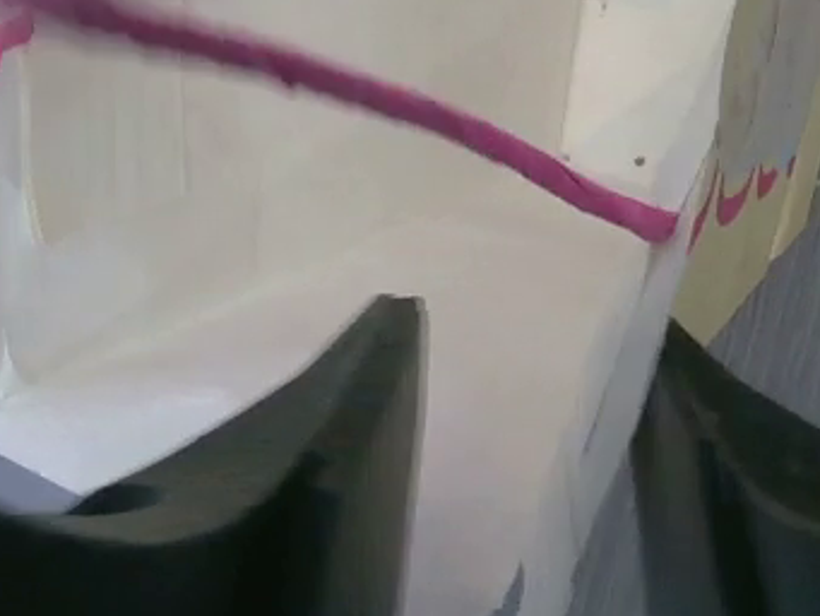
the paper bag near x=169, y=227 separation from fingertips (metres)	0.092
